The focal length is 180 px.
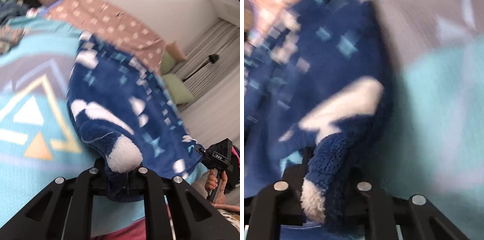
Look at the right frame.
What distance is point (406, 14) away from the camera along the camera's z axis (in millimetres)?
186

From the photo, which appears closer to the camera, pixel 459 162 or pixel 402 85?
pixel 459 162

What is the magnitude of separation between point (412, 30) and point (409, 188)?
150mm

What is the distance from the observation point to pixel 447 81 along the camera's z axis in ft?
0.429

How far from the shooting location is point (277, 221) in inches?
2.28

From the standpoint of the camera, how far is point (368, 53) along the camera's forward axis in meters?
0.167

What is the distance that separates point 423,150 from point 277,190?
96 millimetres

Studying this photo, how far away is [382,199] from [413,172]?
2.01 inches

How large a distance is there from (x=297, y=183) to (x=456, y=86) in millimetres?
126

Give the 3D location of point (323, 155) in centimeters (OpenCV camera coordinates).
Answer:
(-2.0, 1.8, 8.9)

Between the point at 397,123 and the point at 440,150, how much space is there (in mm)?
43

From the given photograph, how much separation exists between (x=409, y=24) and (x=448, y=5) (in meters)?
0.055

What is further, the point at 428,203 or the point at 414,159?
the point at 414,159

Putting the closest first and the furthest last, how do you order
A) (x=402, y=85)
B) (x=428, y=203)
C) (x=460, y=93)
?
(x=428, y=203)
(x=460, y=93)
(x=402, y=85)

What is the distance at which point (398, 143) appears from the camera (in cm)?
13.5

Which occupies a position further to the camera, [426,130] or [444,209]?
[426,130]

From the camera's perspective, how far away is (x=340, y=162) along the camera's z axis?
0.088 m

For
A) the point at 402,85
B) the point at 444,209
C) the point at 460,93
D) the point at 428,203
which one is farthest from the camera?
the point at 402,85

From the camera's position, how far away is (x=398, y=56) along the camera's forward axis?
168 mm

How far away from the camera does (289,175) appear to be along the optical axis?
8.8 cm

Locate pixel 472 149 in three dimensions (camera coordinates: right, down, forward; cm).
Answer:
(7.3, 2.0, 10.3)

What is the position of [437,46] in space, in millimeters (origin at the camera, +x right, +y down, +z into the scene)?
(71, -64, 147)

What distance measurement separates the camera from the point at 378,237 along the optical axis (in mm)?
56
